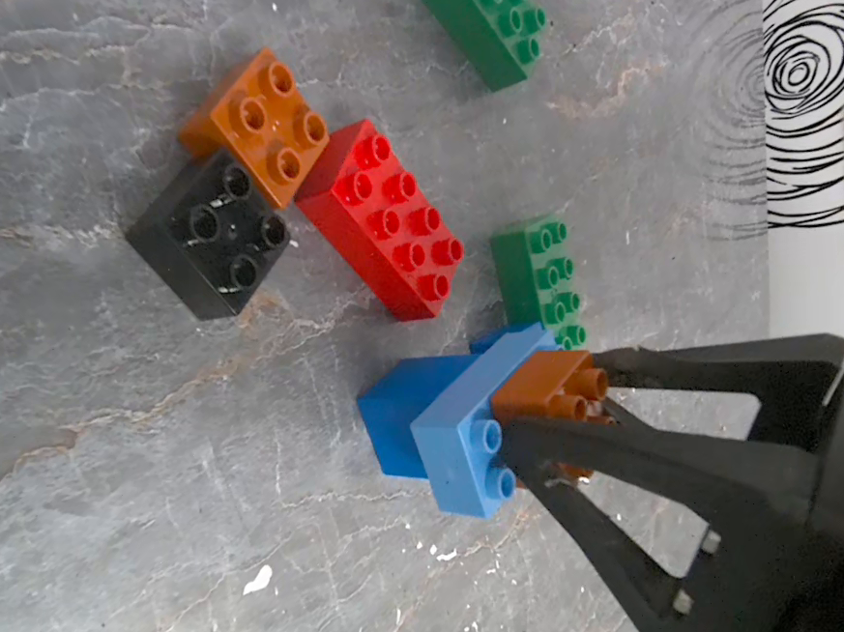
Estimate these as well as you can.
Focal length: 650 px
I'm wondering whether the black square near (x=209, y=235) is less wide than 2 cm. Reply YES or NO. NO.
